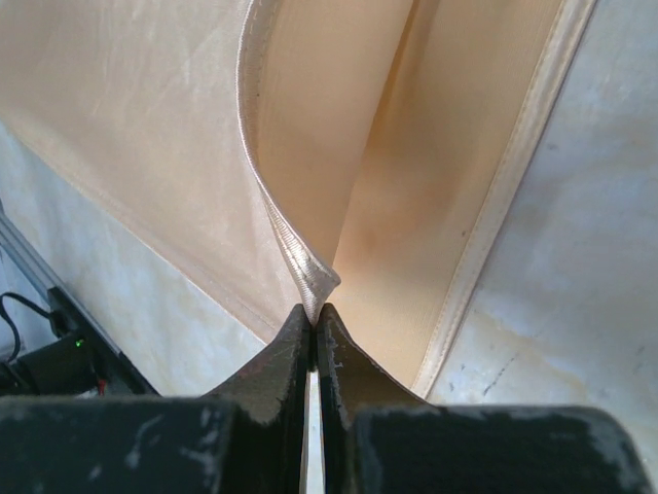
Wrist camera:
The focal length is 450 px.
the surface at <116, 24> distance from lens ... 251 mm
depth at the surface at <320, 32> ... 138 mm
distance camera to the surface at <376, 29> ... 137 mm
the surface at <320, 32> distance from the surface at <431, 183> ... 60 mm
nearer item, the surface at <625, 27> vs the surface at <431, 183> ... the surface at <625, 27>
